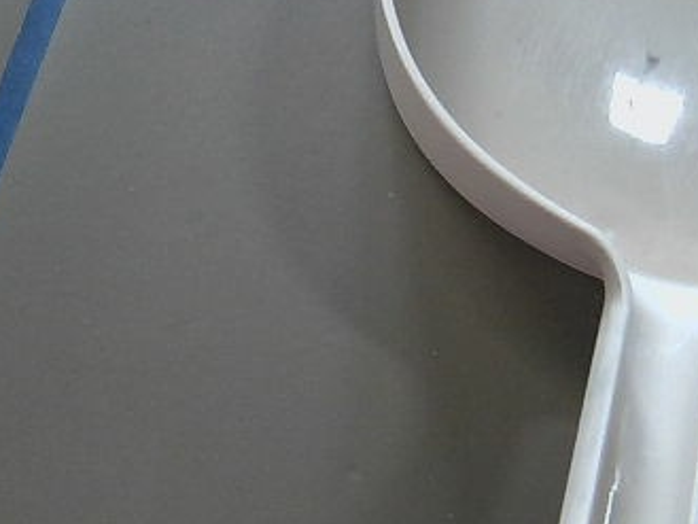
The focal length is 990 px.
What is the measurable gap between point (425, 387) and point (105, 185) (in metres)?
0.116

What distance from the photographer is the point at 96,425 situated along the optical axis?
0.287 metres

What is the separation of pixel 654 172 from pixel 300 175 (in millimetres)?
116

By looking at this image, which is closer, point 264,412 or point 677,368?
point 677,368

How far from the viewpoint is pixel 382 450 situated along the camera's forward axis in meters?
0.298

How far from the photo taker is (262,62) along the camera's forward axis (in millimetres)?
313

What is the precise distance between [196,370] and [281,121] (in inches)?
3.23

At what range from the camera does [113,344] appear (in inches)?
11.50

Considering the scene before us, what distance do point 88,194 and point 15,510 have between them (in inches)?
3.73

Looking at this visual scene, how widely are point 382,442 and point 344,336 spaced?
34mm

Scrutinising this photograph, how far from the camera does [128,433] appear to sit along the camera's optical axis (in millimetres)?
288

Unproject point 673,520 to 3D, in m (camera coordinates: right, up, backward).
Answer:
(0.079, -0.063, -0.243)

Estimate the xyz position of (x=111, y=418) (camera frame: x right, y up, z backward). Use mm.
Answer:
(-70, -46, -288)

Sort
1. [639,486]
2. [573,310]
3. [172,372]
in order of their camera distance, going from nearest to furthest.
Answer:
1. [639,486]
2. [172,372]
3. [573,310]

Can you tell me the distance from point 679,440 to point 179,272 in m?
0.149

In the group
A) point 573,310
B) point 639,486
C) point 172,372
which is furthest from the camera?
point 573,310

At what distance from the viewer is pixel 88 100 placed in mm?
303

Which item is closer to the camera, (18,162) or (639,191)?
(18,162)

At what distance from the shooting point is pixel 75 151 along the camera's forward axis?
30.0cm

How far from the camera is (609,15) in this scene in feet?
1.088

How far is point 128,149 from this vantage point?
302 millimetres

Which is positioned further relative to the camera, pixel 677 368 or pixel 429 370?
pixel 429 370

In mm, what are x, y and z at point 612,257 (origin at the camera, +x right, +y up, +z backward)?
(67, 1, -252)
